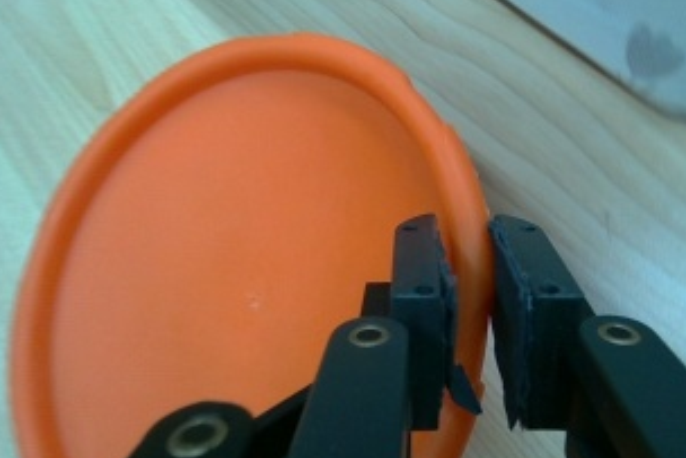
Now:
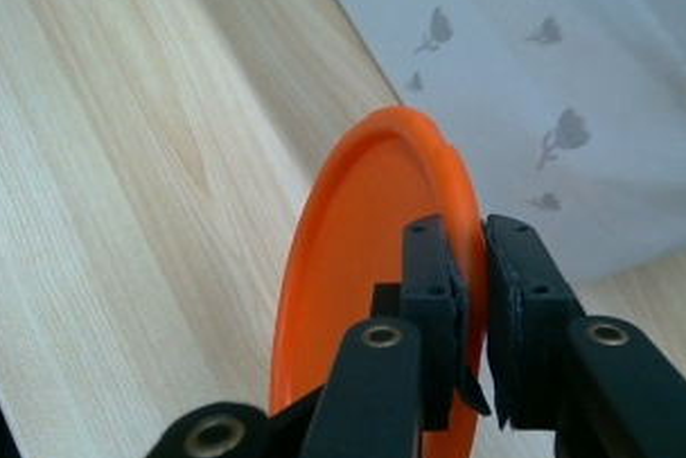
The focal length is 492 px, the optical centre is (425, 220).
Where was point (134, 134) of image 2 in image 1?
[12, 73]
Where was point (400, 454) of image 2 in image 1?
on the gripper
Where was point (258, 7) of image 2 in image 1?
out of view
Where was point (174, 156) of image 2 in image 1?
[67, 85]
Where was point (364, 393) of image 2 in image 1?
on the gripper
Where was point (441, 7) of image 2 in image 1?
out of view
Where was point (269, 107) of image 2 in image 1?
out of view
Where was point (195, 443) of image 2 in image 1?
on the gripper
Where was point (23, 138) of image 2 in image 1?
out of view
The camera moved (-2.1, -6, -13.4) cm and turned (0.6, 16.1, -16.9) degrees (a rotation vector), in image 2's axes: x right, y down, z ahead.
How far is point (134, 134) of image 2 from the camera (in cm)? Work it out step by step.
Match in image 1: (12, 73)
Lens distortion: small
Corrected for the turn = (12, 73) rotated by (-0.6, -16.1, 16.9) degrees = (-207, -147)
Disparity in x = -207 - 134 = -341 px
Pixels from centre = -207 - 425 = -632 px
Depth = (focal length * move right - pixels from centre * move ahead) / disparity = (492 * (-2.1) - (-632) * (-13.4)) / (-341) = (-1033.2 - 8468.8) / (-341) = -9502 / (-341) = 27.9 cm
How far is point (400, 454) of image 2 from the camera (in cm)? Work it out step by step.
Match in image 1: it moves with the camera, so can't triangulate
Depth ~ 5.1 cm
